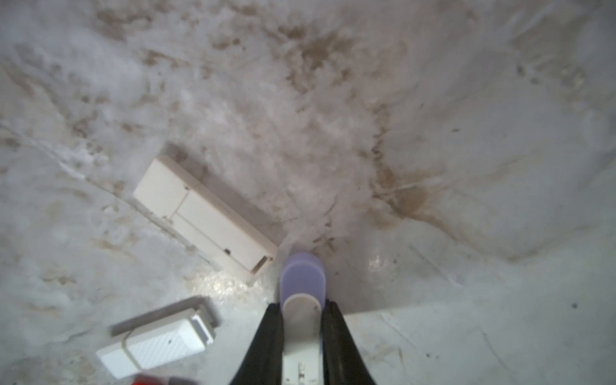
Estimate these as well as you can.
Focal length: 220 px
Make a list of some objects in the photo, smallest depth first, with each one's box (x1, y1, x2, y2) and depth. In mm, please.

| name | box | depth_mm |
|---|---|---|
| white plastic device | [133, 155, 278, 281] | 80 |
| white plastic device | [282, 293, 322, 385] | 85 |
| white plastic device | [96, 308, 214, 379] | 96 |

